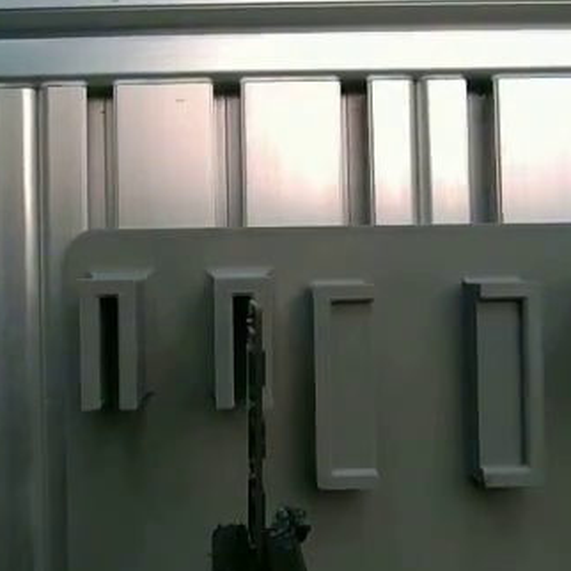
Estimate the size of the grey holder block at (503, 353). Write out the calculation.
True span ≈ 5.9 cm
Opposite edges: (502, 277), (505, 486)
Span in pixels = √((505 − 502)² + (486 − 277)²) = 209 px
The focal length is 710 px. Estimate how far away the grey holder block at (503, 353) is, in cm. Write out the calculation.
Distance from the camera = focal length × true span ÷ span in pixels = 710 × 5.9 ÷ 209 = 20.0 cm
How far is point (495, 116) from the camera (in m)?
0.218
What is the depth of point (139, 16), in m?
0.218
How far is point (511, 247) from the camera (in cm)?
21.0
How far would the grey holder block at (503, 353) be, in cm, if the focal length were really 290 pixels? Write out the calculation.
Distance from the camera = focal length × true span ÷ span in pixels = 290 × 5.9 ÷ 209 = 8.2 cm
